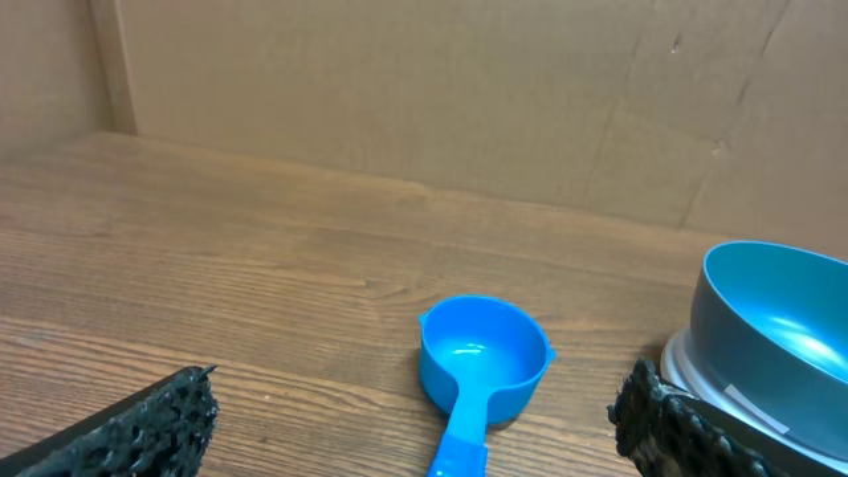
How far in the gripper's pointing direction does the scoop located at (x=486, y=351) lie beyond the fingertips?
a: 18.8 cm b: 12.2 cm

a: 18.8 cm

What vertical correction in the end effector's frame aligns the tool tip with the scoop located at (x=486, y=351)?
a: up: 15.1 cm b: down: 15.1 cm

b: down: 15.1 cm

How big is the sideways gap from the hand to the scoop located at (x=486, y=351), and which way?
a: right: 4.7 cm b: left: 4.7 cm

a: right: 4.7 cm

